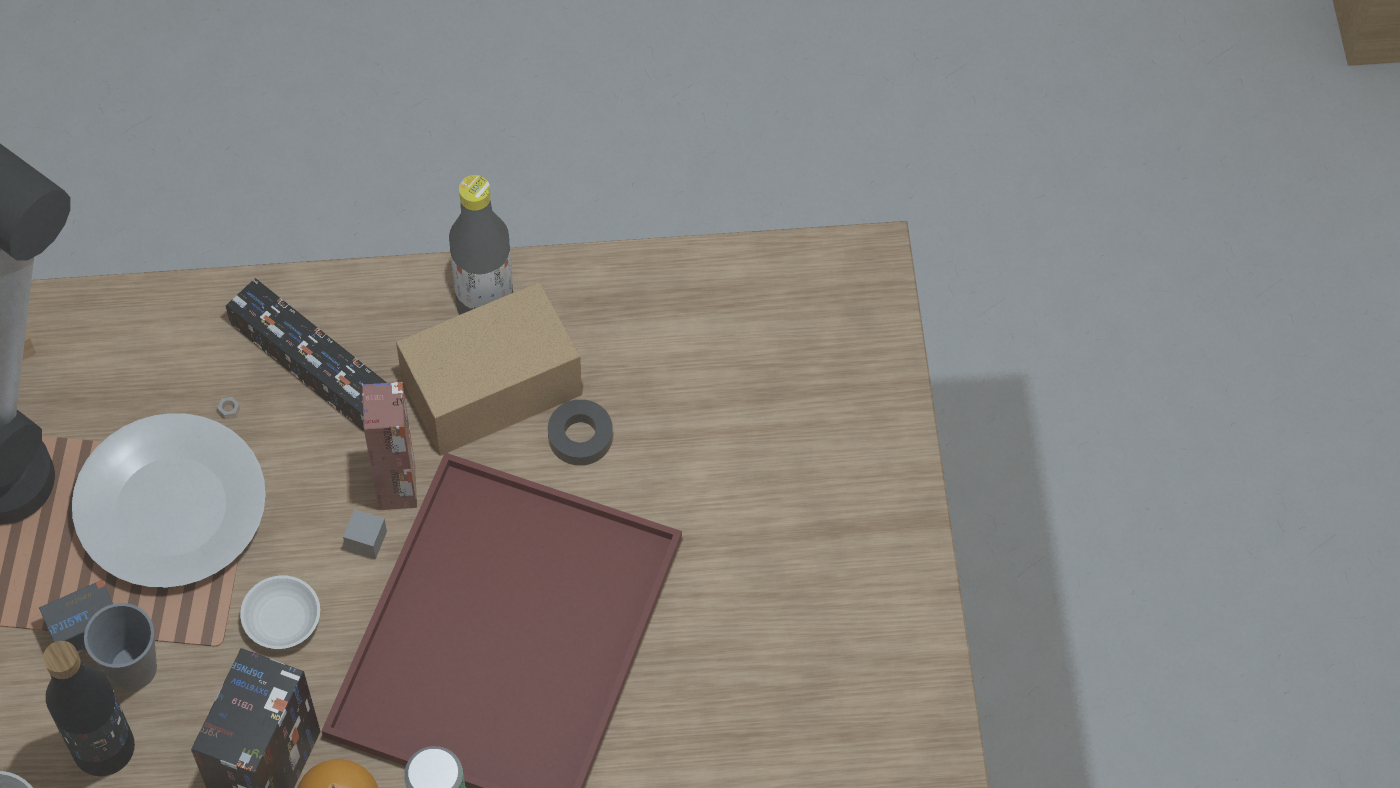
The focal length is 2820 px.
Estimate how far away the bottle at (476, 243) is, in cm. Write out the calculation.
Actual size ≈ 5.7 cm
Edge pixels: (450, 246), (508, 240)
Size in the image = √((508 − 450)² + (246 − 240)²) = 58 px
Distance = focal length × actual size ÷ size in the image = 2820 × 5.7 ÷ 58 = 277.1 cm
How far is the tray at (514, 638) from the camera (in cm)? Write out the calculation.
Actual size ≈ 25.5 cm
Edge pixels: (385, 588), (624, 682)
Size in the image = √((624 − 385)² + (682 − 588)²) = 257 px
Distance = focal length × actual size ÷ size in the image = 2820 × 25.5 ÷ 257 = 279.8 cm
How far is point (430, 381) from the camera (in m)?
2.803
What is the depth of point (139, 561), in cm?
278.7
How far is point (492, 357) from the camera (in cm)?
281.7
